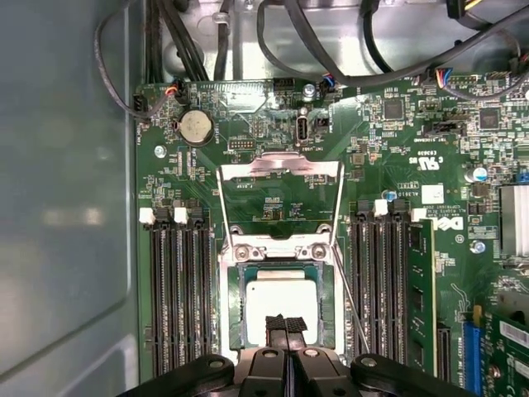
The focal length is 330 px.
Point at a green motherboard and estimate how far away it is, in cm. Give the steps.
Location: (377, 182)
Opposite edges: (138, 237), (502, 237)
Size in the image = 502 - 138 = 364 px
True size: about 22.5 cm
Distance = focal length * true size / size in the image = 330 * 22.5 / 364 = 20.4 cm
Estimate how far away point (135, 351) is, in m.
0.205
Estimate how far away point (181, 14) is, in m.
0.225
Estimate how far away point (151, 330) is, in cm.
20.3
